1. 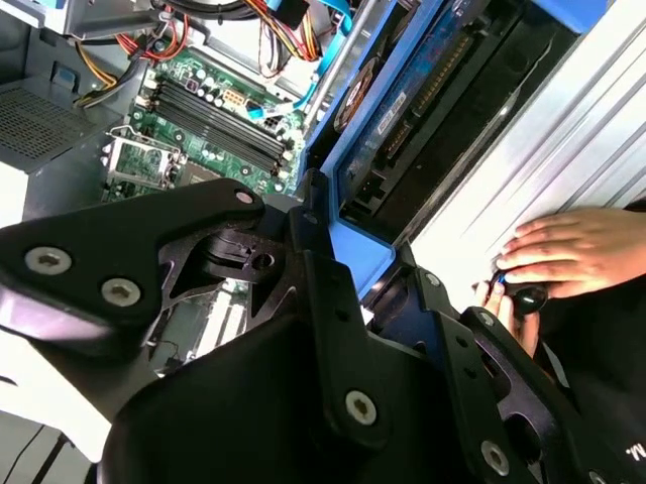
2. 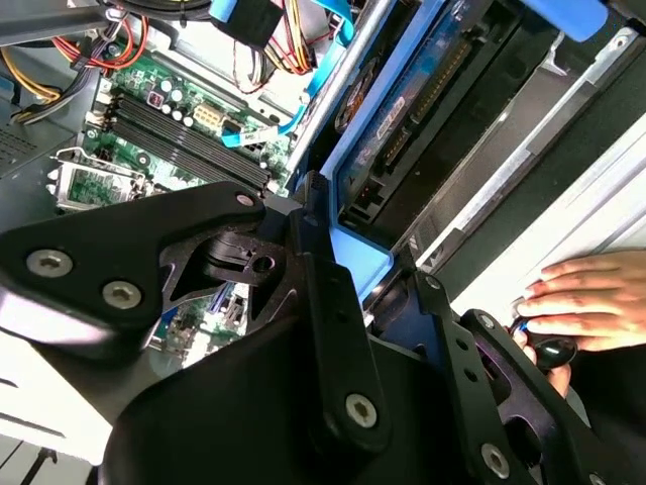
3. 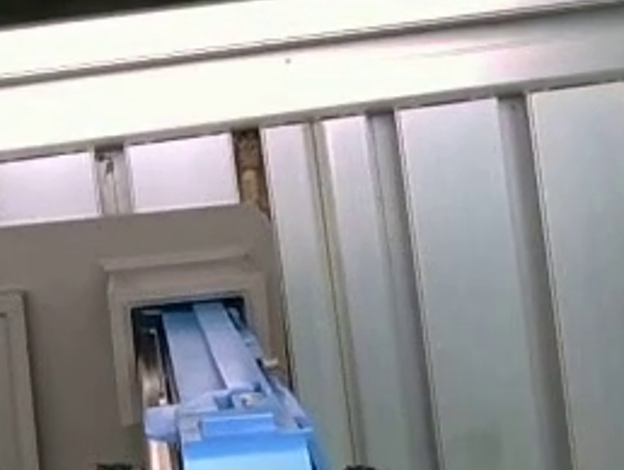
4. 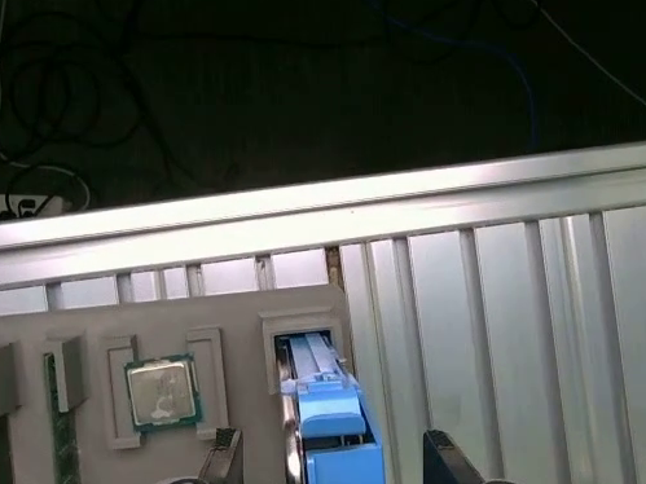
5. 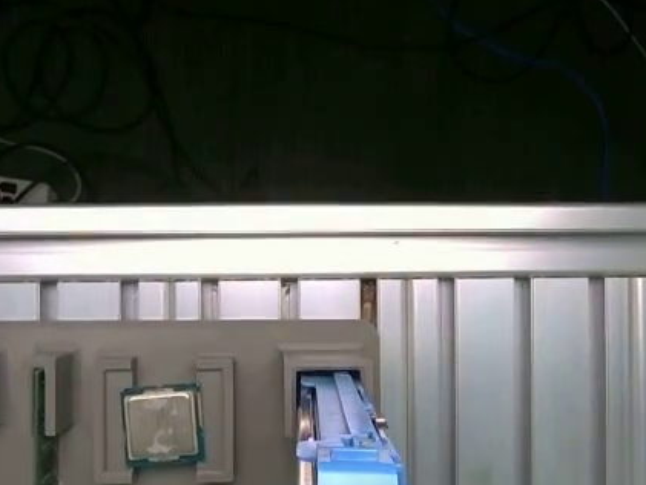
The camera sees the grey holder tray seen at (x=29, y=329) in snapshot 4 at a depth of 10.7 in.
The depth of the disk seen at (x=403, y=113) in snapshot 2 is 5.0 in.
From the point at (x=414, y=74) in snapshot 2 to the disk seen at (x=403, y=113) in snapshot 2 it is 0.5 in.
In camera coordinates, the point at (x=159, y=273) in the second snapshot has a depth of 2.9 in.
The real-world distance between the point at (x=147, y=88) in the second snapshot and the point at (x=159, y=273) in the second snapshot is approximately 11.0 in.
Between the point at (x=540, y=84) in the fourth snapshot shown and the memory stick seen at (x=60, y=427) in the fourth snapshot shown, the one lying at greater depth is the point at (x=540, y=84) in the fourth snapshot shown.
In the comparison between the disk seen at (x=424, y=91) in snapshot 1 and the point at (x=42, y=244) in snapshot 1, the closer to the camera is the point at (x=42, y=244) in snapshot 1.
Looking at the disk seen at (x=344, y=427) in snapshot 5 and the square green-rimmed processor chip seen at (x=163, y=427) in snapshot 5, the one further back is the square green-rimmed processor chip.
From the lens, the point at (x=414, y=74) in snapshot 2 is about 5.0 in away.
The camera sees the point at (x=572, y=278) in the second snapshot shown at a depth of 14.9 in.
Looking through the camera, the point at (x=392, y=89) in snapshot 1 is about 5.4 in away.
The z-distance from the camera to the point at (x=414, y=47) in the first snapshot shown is 5.2 in.
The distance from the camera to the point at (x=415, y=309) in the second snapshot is 4.5 in.
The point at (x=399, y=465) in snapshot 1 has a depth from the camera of 2.6 in.
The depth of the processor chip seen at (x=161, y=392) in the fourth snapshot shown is 10.5 in.
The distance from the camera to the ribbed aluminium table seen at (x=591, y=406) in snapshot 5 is 12.3 in.
